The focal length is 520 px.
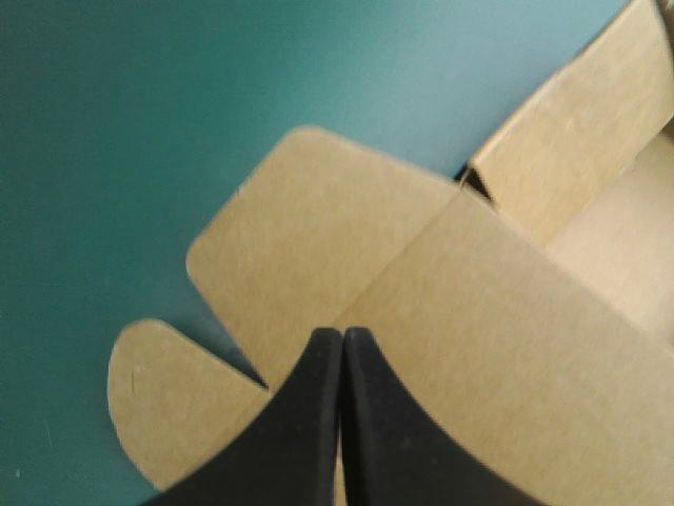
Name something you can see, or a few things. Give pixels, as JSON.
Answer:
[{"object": "lid", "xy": [463, 316]}]

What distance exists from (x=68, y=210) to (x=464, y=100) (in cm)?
31.5

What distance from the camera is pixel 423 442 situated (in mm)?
75

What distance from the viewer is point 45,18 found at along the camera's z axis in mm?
412

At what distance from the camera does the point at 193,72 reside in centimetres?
41.5

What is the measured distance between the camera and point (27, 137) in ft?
1.282

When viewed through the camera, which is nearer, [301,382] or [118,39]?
[301,382]

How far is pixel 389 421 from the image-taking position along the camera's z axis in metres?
0.081

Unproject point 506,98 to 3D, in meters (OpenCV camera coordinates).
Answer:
(0.139, -0.106, 0.427)

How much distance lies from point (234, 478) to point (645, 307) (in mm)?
398

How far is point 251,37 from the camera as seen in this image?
42.8 centimetres

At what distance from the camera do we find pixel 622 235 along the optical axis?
394 millimetres

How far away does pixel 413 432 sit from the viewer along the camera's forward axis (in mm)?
78

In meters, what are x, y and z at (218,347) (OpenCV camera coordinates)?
(-0.082, 0.082, 0.362)

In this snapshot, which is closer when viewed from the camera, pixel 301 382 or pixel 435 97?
pixel 301 382

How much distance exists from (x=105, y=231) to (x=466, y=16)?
0.339m

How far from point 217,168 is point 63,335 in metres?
0.158

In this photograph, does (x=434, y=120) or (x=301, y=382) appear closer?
(x=301, y=382)
